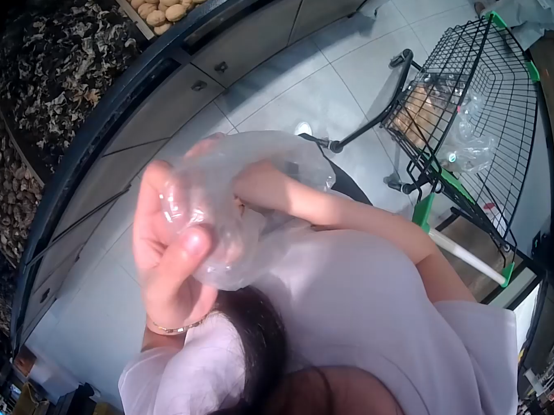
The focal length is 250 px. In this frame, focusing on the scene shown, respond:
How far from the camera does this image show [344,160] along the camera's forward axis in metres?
1.246

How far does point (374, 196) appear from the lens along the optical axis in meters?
1.332

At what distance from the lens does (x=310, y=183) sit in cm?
30.9

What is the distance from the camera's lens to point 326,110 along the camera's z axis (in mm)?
1178

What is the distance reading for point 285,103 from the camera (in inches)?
45.82

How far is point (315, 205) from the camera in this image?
0.858ft

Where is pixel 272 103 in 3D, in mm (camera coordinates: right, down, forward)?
(-26, -512, 1164)

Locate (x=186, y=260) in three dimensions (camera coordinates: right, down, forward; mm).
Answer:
(-46, 26, 119)

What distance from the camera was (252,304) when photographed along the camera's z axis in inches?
6.48

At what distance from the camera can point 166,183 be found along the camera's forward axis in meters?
0.117

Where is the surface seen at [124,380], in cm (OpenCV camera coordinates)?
(-18.2, 19.5, 20.0)

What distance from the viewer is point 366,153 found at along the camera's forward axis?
49.72 inches

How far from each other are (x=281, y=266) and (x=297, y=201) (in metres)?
0.077
